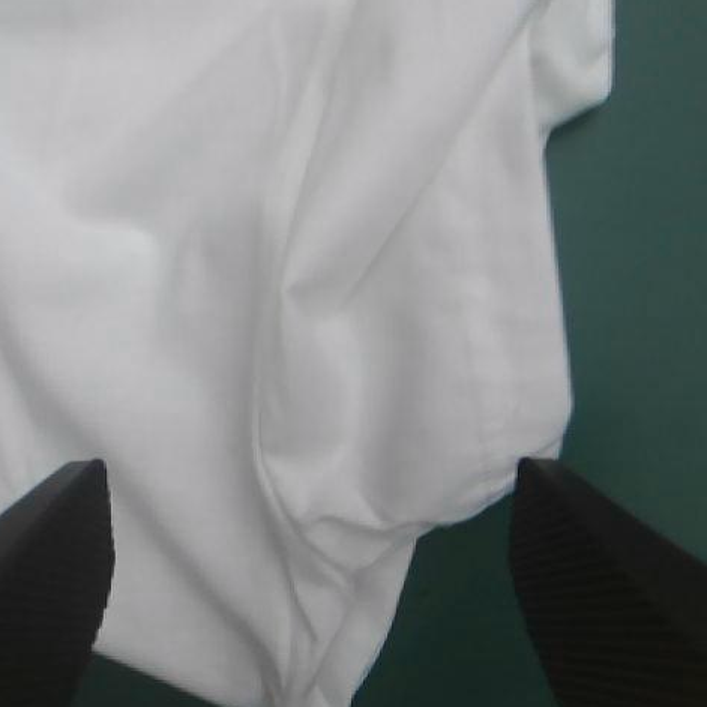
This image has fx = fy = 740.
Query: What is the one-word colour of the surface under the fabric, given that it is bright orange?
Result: Green
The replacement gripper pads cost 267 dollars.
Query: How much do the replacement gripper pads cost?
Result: 267 dollars
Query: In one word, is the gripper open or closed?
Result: Open
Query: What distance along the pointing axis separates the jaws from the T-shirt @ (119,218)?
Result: The T-shirt @ (119,218) lies ahead of the gripper tips, along the gripper axis, by 12.0 centimeters.
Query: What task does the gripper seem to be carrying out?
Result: It seems to be handling a piece of cloth, perhaps to fold or straighten it.
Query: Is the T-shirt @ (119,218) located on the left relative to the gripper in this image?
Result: yes
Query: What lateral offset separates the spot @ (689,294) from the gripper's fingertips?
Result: The lateral move that lines the hand up with the spot @ (689,294) is 10.3 centimeters to the right.
